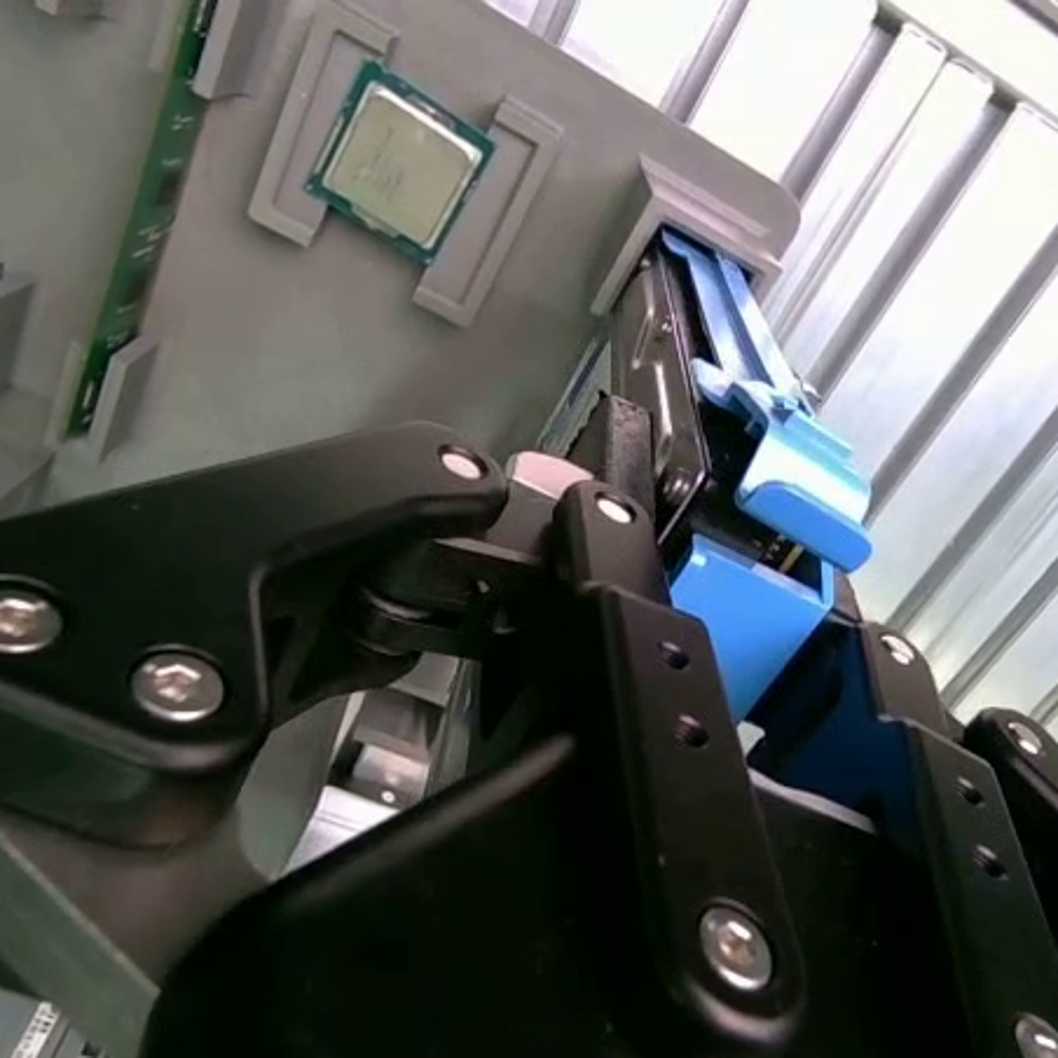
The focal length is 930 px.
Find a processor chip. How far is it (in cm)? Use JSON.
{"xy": [403, 165], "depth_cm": 24.0}
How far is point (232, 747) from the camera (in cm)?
6.6
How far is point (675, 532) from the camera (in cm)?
12.6
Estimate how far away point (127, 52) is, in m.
0.236
